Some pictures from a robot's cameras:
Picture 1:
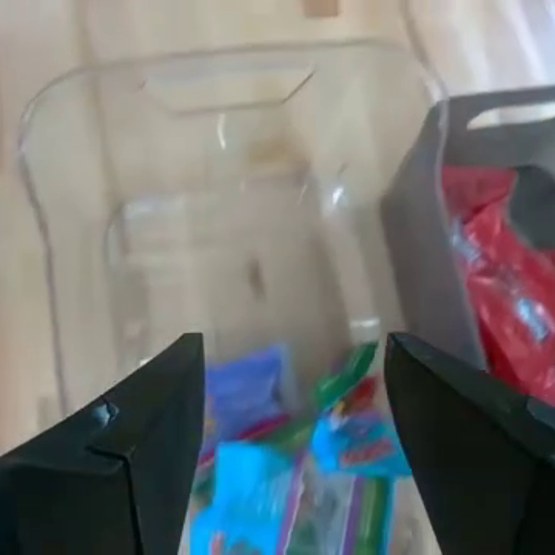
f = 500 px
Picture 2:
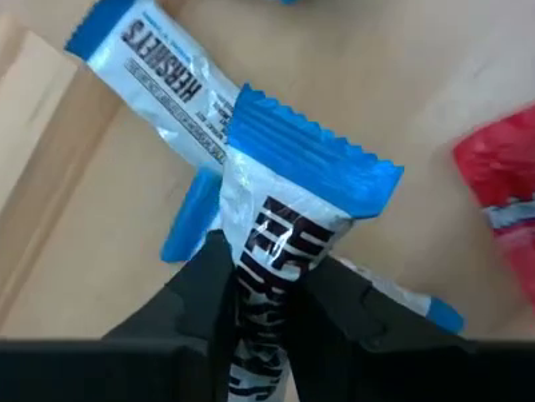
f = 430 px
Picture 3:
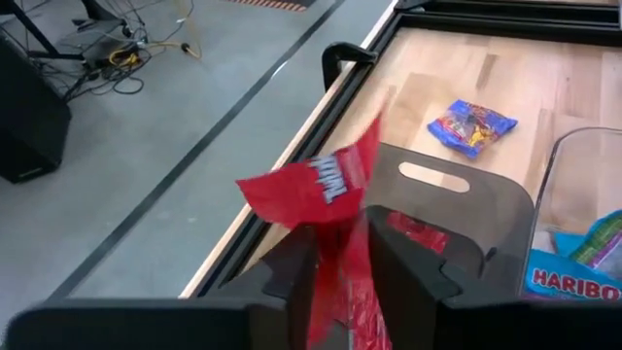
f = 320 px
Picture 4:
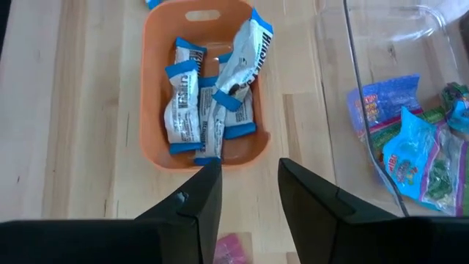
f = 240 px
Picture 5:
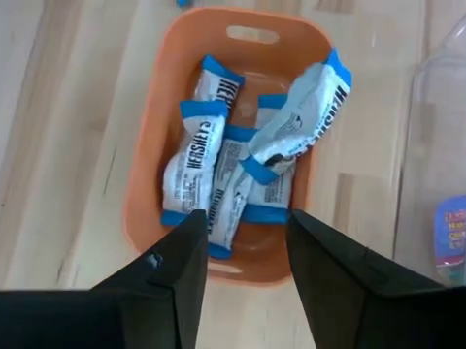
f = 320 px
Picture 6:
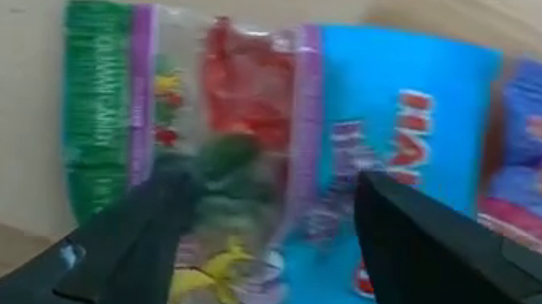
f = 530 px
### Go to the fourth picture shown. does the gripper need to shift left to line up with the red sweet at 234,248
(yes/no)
Yes.

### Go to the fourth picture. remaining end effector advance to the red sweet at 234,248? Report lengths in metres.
Roughly 0.071 m ahead of the tips.

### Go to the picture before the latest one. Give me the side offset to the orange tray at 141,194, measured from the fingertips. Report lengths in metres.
Maybe 0.059 m to the left.

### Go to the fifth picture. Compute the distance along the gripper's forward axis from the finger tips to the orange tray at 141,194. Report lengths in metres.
About 0.070 m, forward only.

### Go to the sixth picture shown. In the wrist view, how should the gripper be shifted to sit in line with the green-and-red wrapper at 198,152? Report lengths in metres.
The offset is 0.017 m to the left and 0.009 m up.

